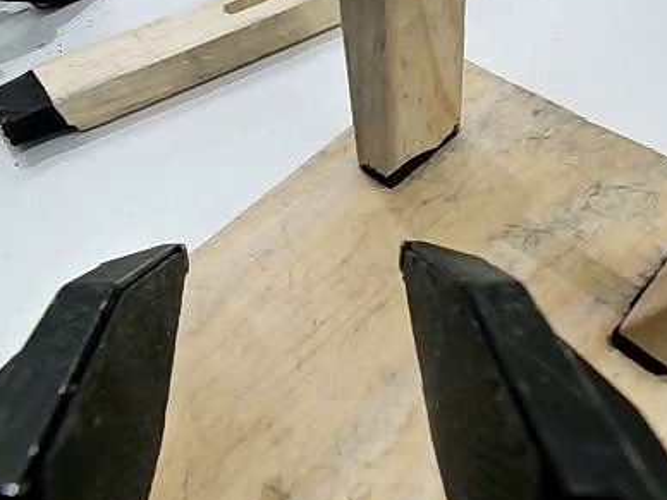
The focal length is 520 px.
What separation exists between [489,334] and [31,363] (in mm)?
55

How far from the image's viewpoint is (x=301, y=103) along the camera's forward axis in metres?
0.240

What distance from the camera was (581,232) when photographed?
163mm

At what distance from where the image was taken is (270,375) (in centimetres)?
15.3

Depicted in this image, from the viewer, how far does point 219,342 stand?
6.36 inches

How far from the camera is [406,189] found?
0.183m

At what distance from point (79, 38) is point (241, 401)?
24.0 cm

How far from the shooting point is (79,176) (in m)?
0.228

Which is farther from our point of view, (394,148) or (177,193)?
(177,193)

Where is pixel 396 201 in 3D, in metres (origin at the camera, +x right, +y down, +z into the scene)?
(0.022, -0.017, 0.181)

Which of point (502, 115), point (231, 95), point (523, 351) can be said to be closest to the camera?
point (523, 351)

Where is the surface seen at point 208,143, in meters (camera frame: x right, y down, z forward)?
(-0.057, -0.048, 0.232)

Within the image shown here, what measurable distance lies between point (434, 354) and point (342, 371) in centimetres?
7.0

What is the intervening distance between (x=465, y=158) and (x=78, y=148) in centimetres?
17.4

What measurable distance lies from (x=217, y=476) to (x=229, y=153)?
13.6 centimetres

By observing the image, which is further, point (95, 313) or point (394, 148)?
point (394, 148)

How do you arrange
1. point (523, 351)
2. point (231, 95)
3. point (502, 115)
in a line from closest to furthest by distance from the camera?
point (523, 351) → point (502, 115) → point (231, 95)

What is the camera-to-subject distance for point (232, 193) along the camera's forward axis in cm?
21.5

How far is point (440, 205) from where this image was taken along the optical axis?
0.579 ft

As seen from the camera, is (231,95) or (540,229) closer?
(540,229)

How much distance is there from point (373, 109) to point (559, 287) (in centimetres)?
7.6

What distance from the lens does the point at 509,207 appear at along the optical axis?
0.172 meters

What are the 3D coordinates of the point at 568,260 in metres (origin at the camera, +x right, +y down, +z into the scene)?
(0.069, 0.003, 0.159)
